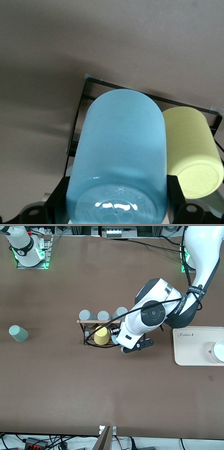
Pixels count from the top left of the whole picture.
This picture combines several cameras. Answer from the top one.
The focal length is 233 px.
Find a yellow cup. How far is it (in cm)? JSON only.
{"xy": [193, 152], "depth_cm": 21.5}
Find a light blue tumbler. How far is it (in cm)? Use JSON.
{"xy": [118, 156], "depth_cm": 12.3}
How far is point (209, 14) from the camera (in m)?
0.328
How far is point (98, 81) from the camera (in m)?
0.333
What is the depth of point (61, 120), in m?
0.358
